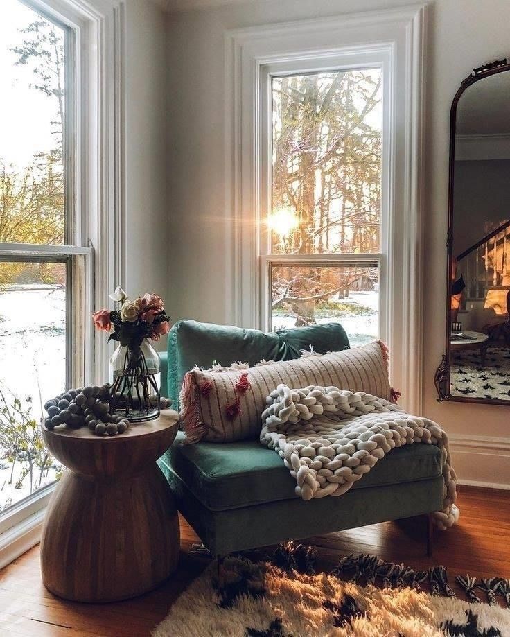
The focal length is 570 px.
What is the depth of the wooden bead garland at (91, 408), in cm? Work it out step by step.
Opposite edges: (43, 419), (129, 422)
Physical size ≈ 28.9 cm
Size in the image = √((129 - 43)² + (422 - 419)²) = 86 px
Distance = focal length · physical size / size in the image = 570 · 28.9 / 86 = 191.5 cm
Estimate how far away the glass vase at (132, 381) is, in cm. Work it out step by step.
Opposite edges: (144, 340), (143, 421)
Physical size ≈ 29.1 cm
Size in the image = √((144 - 143)² + (421 - 340)²) = 81 px
Distance = focal length · physical size / size in the image = 570 · 29.1 / 81 = 204.8 cm
